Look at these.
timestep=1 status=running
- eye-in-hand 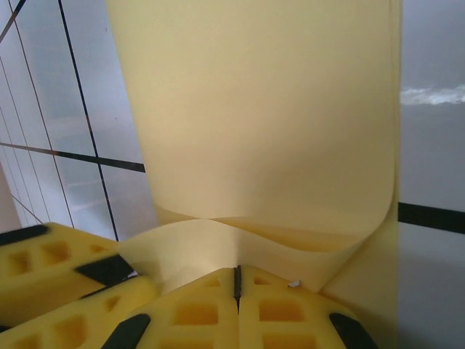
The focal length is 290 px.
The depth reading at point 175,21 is 3.3 inches.
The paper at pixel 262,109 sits 2.8 inches from the camera.
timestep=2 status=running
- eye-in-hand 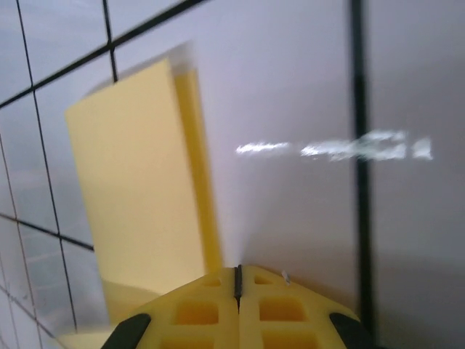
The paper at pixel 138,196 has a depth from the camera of 4.9 inches.
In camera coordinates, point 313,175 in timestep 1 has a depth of 2.6 inches.
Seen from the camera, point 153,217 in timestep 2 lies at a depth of 4.7 inches.
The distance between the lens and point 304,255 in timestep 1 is 2.9 inches.
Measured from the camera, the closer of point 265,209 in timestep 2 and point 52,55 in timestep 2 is point 265,209 in timestep 2.
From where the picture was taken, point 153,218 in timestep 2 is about 4.7 inches away.
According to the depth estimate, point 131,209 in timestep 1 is 5.8 inches from the camera.
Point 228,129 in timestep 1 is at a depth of 3.2 inches.
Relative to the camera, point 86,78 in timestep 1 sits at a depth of 5.6 inches.
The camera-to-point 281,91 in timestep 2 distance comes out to 3.0 inches.
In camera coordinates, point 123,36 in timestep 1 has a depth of 4.3 inches.
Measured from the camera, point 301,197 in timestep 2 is 3.1 inches away.
